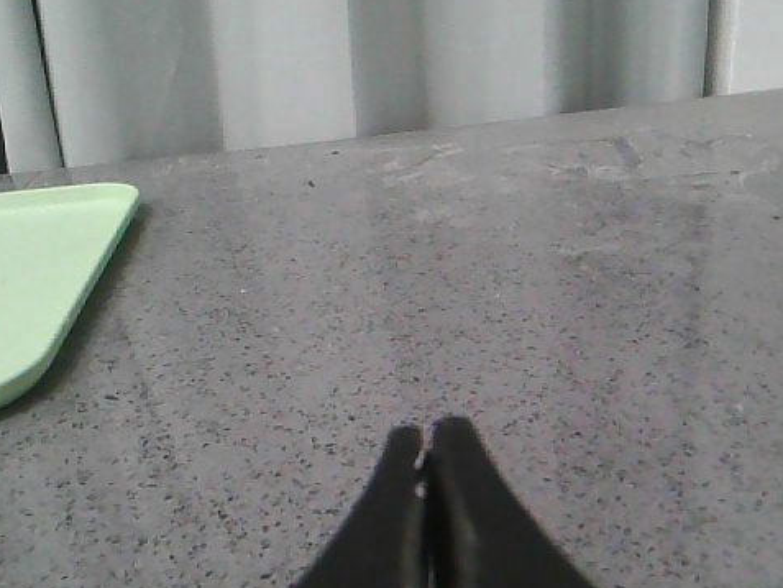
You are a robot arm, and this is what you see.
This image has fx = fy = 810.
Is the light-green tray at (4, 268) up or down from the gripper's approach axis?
down
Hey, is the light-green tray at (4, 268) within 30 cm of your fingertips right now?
no
